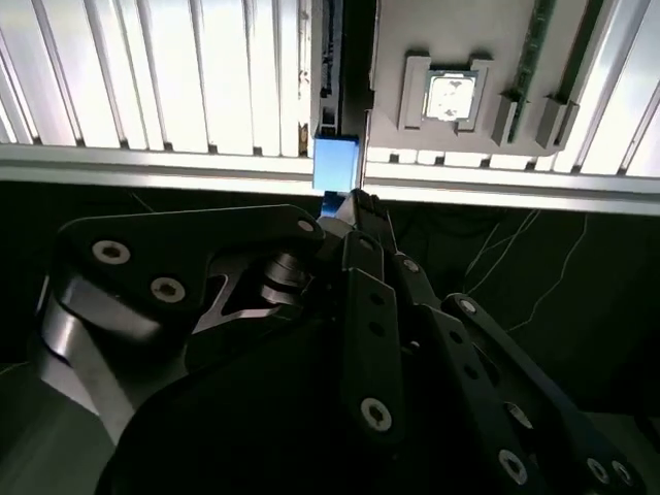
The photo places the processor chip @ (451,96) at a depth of 30.6 centimetres.
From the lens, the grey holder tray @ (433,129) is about 32.9 centimetres away.
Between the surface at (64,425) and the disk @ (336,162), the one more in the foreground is the disk @ (336,162).
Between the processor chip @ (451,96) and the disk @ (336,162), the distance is 16.2 centimetres.
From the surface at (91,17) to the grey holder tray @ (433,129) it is 27.7 centimetres.
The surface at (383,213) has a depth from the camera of 15.6 centimetres.
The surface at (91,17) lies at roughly 30.5 centimetres from the camera.
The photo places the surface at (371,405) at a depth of 6.7 centimetres.
